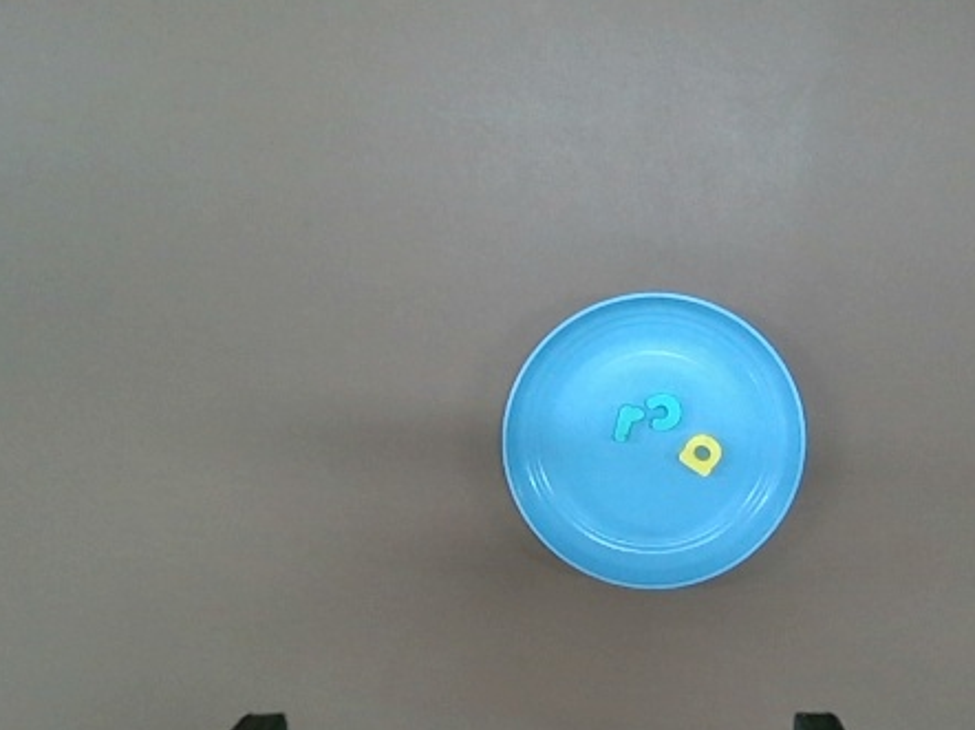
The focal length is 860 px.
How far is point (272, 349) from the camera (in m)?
0.579
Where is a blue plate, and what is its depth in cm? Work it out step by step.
Position in the image: (651, 422)
Edge pixels: (504, 441), (804, 441)
Size in the image = 804 − 504 = 300 px
True size ≈ 19.6 cm
Depth = focal length × true size / size in the image = 860 × 19.6 / 300 = 56.2 cm
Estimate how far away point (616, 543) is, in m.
0.584
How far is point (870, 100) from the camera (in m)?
0.542
